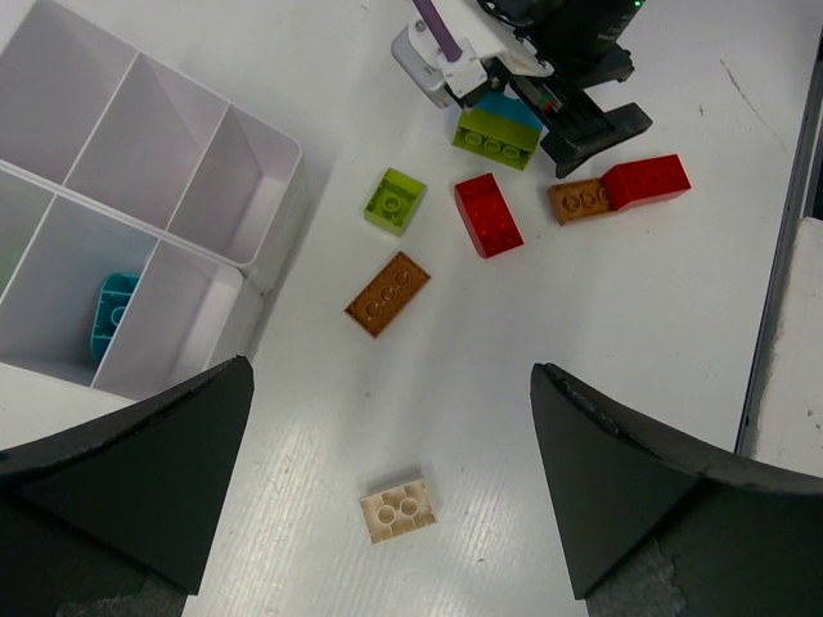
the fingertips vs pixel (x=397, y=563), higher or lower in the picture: higher
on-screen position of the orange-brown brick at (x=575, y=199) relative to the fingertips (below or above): above
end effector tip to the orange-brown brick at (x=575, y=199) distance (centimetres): 30
